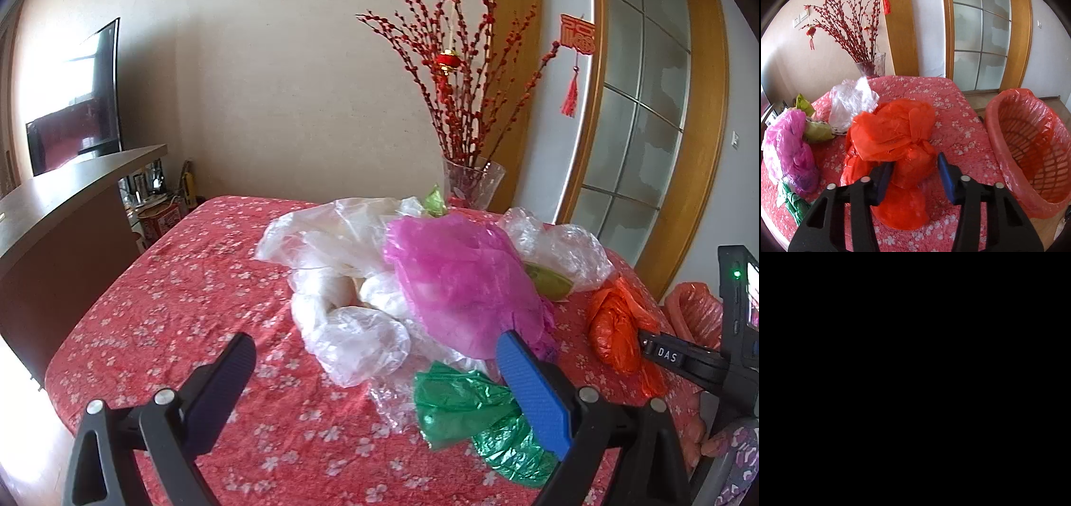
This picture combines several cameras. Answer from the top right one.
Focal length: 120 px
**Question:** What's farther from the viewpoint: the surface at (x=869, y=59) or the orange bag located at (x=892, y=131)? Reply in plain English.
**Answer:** When the surface at (x=869, y=59) and the orange bag located at (x=892, y=131) are compared by camera distance, the farther is the surface at (x=869, y=59).

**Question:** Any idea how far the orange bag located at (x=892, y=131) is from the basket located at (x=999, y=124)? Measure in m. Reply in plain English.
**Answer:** The direct distance between the orange bag located at (x=892, y=131) and the basket located at (x=999, y=124) works out to 0.149 meters.

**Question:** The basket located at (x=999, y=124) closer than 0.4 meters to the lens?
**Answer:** Yes.

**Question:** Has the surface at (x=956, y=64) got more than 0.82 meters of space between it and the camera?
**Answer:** Yes.

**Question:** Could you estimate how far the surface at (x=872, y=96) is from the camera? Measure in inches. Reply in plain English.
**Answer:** The surface at (x=872, y=96) sits 5.9 inches from the camera.

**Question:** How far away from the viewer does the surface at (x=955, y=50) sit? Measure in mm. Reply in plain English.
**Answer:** In camera coordinates, the surface at (x=955, y=50) has a depth of 953 millimeters.

